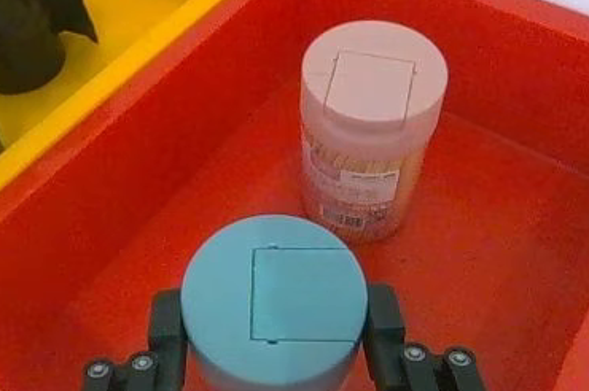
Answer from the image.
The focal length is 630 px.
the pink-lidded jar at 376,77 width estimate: 0.044 metres
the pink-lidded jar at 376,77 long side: 0.088 metres
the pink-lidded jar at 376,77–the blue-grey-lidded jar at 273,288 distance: 0.094 metres
